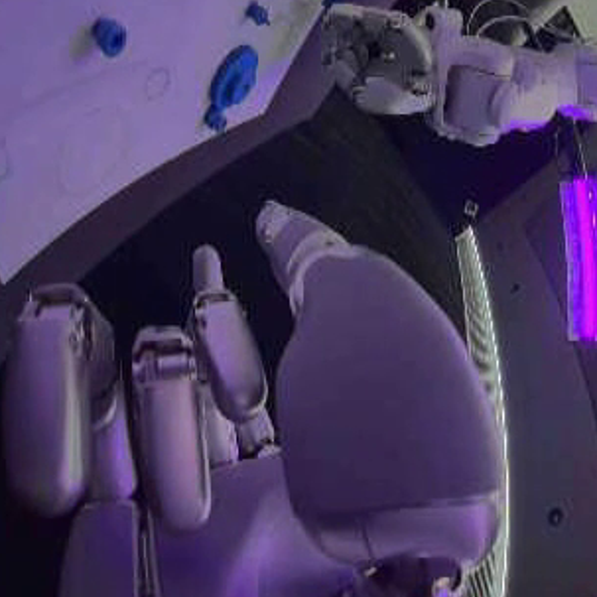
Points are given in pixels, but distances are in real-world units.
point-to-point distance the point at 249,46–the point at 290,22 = 2.8 inches.
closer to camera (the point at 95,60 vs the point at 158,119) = The point at 95,60.
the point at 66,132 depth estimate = 4.4 inches.
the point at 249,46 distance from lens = 8.5 inches.
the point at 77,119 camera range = 4.4 inches.
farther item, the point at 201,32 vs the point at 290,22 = The point at 290,22.
